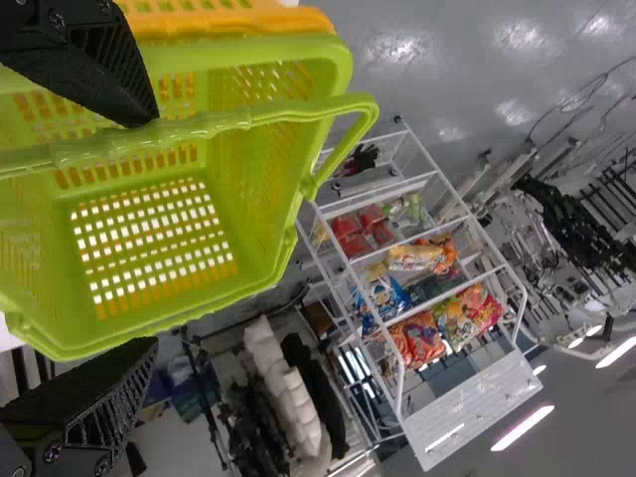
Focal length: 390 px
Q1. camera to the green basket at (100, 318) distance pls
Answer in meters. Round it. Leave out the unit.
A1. 0.4

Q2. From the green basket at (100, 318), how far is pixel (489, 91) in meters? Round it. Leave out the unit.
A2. 2.5

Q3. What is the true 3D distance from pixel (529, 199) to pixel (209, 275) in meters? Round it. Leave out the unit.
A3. 4.2

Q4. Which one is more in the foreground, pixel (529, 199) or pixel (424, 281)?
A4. pixel (424, 281)

